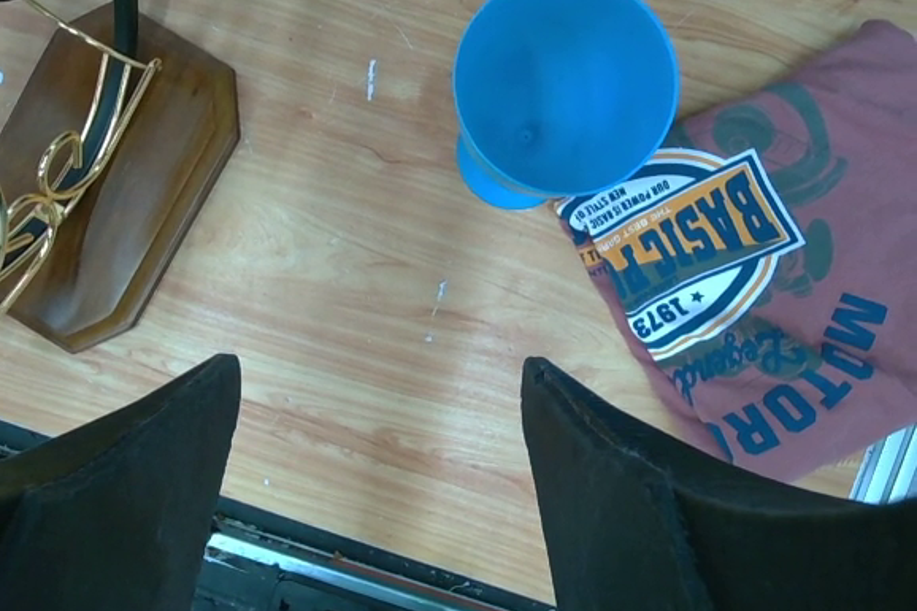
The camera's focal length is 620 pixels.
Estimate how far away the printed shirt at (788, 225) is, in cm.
35.1
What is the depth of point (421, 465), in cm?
41.0
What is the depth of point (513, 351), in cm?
40.2
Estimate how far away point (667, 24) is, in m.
0.386
